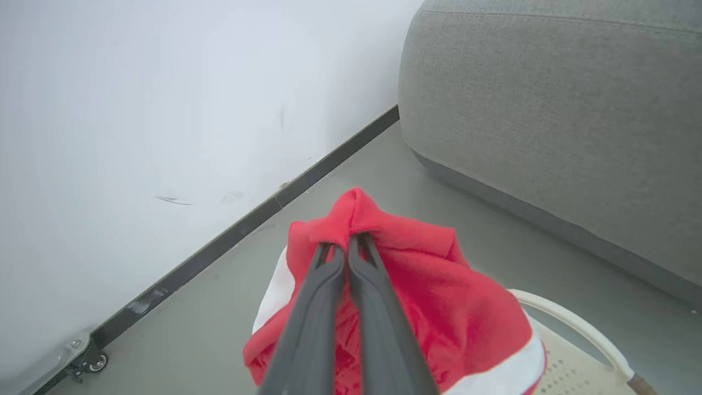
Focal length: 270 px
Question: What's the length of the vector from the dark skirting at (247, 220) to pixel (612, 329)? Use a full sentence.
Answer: As the crow flies, the dark skirting at (247, 220) to pixel (612, 329) is 71.0 centimetres.

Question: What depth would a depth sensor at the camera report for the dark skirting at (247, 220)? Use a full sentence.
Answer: The z-distance from the camera to the dark skirting at (247, 220) is 64.9 centimetres.

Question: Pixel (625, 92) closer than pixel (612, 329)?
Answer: yes

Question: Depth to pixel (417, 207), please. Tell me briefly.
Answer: The camera's distance to pixel (417, 207) comes out to 59.6 centimetres.

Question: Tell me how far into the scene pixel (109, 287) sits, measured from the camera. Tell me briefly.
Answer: Pixel (109, 287) sits 51.6 centimetres from the camera.

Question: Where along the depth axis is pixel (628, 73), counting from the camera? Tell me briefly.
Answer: The depth of pixel (628, 73) is 22.3 centimetres.

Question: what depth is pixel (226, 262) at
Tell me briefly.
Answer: Along the camera's viewing axis, pixel (226, 262) is 62.6 centimetres out.

